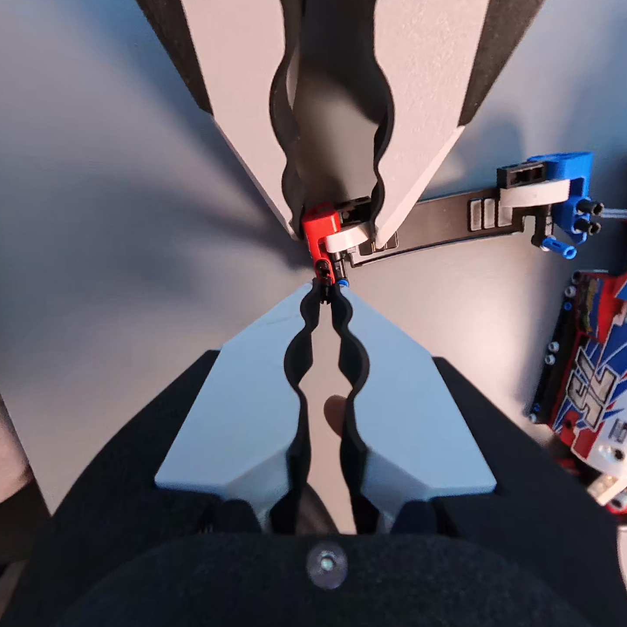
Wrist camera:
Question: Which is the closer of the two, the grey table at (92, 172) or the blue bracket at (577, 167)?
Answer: blue bracket

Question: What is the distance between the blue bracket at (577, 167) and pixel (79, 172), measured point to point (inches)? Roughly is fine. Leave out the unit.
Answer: 8

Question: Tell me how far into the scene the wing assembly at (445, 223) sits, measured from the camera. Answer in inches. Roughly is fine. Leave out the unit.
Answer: 7

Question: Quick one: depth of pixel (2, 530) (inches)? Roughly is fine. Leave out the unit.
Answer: 12

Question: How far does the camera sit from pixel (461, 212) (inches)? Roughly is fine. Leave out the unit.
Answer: 6

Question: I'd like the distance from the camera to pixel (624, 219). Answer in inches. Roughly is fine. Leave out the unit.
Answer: 6

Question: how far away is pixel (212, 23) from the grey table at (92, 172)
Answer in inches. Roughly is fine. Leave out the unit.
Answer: 4

